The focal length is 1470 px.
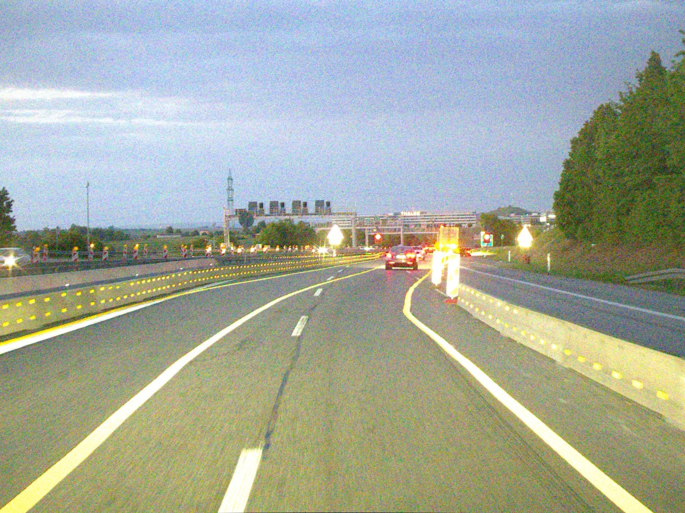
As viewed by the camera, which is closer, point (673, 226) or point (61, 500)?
point (61, 500)

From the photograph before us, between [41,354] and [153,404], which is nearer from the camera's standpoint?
[153,404]

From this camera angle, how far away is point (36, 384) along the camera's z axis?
1518 cm

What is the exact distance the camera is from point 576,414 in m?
13.0

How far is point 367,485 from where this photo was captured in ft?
30.0

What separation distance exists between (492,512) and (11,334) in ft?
48.7

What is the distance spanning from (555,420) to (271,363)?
6151 mm

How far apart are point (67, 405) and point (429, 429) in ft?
11.5

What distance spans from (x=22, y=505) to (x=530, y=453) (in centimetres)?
406

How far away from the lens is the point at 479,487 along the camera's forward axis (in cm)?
923

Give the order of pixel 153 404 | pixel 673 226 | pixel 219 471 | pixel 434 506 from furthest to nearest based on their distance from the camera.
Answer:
1. pixel 673 226
2. pixel 153 404
3. pixel 219 471
4. pixel 434 506

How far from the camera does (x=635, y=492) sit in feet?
29.5

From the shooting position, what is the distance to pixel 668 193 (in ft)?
246

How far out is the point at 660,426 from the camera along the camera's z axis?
12.3m

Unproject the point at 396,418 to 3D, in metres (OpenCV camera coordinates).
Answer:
(0.46, 1.39, 12.60)

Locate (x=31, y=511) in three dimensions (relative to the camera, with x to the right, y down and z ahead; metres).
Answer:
(-1.73, 1.41, 8.17)

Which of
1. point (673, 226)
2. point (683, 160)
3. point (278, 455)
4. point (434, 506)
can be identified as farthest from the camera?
point (673, 226)

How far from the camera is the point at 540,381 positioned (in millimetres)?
16051

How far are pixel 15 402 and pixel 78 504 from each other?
5380mm

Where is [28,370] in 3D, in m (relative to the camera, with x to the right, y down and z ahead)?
(-3.59, 1.30, 16.77)

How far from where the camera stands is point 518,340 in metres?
22.5

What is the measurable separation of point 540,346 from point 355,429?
962cm

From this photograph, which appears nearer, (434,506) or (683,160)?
(434,506)
